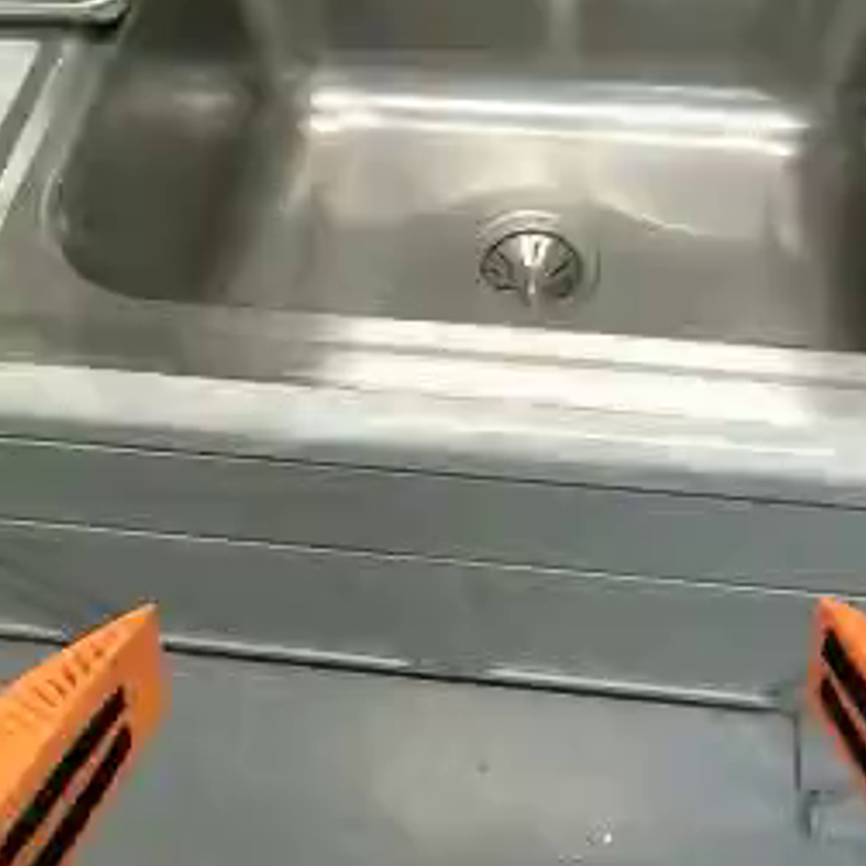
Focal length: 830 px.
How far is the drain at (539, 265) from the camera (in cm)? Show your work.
Physical span ≈ 8.7 cm
Edges: (492, 242), (582, 286)
Span in the image = √((582 − 492)² + (286 − 242)²) = 100 px
Distance = focal length × physical span ÷ span in the image = 830 × 8.7 ÷ 100 = 72.2 cm
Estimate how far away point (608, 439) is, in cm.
39.4
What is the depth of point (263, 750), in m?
1.143
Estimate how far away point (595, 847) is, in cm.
108.8
